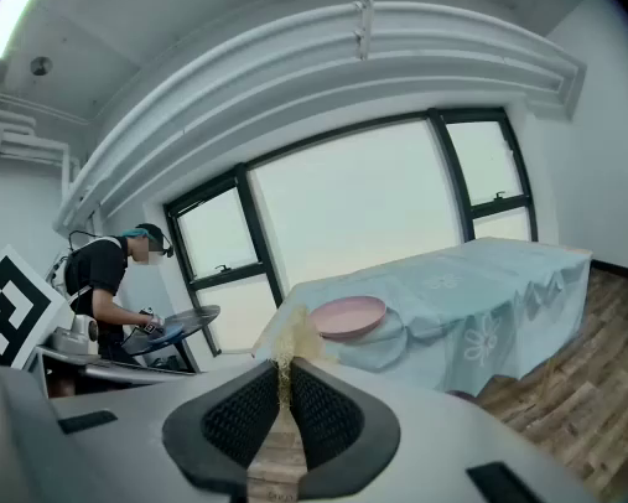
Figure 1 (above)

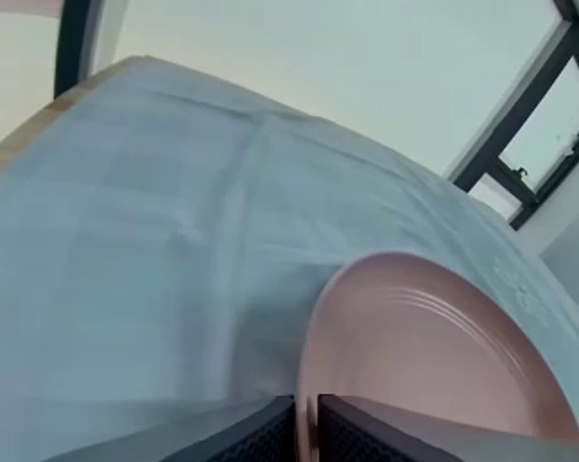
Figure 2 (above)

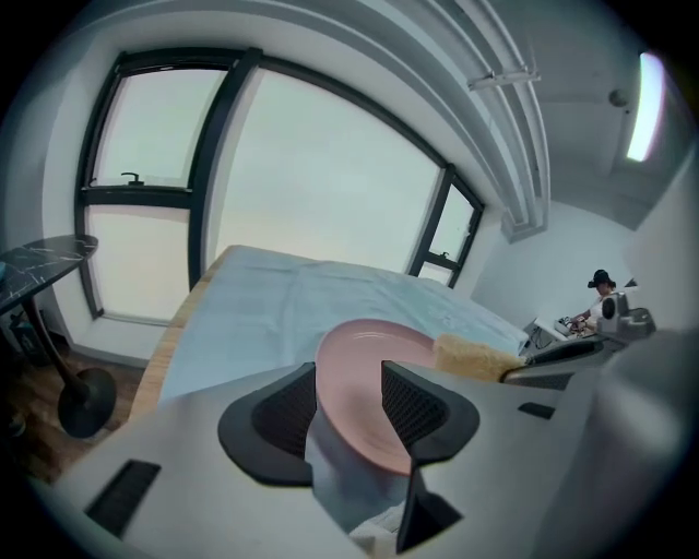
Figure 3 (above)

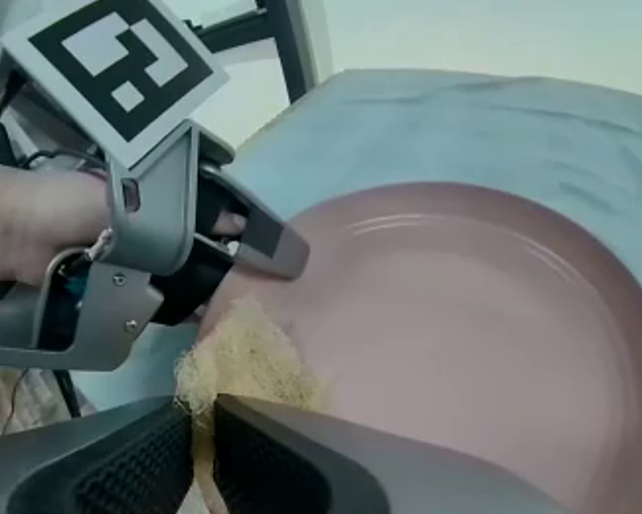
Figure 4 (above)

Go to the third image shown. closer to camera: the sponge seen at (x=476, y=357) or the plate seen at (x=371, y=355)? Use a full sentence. From the camera's viewpoint, the closer of the sponge seen at (x=476, y=357) and the plate seen at (x=371, y=355) is the sponge.
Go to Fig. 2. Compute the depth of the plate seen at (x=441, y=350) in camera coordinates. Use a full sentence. The plate seen at (x=441, y=350) lies at roughly 15.9 centimetres from the camera.
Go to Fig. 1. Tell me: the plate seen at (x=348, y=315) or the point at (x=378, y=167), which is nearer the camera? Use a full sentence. Looking at the plate seen at (x=348, y=315) and the point at (x=378, y=167), what sits nearer the lens is the plate seen at (x=348, y=315).
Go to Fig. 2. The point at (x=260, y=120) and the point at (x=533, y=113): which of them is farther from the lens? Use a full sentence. In terms of distance to the camera, between the point at (x=260, y=120) and the point at (x=533, y=113) the larger belongs to the point at (x=533, y=113).
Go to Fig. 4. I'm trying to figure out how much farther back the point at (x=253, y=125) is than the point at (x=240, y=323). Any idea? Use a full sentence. Behind the point at (x=240, y=323), at a greater camera distance, sits the point at (x=253, y=125), by 110.3 centimetres.
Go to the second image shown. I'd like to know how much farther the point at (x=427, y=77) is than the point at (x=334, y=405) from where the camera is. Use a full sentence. The additional distance from the camera to the point at (x=427, y=77), beyond the point at (x=334, y=405), is 83.5 centimetres.
